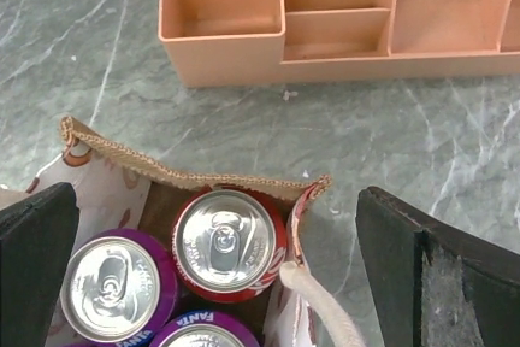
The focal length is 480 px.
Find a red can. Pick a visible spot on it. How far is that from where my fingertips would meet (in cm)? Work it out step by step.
Where the fingertips would meet: at (224, 191), depth ≈ 14.9 cm
Red can: at (229, 240), depth ≈ 25.0 cm
Ahead = object depth - fingertip depth = 25.0 - 14.9 = 10.1 cm
Right of the fingertips ≈ 0.1 cm
Down from the fingertips ≈ 3.7 cm
Total distance = √(ahead² + right² + down²) = √(10.1² + 0.1² + 3.7²) = 10.8 cm
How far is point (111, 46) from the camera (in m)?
0.41
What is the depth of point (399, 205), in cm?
12.1
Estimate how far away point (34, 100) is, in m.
0.41
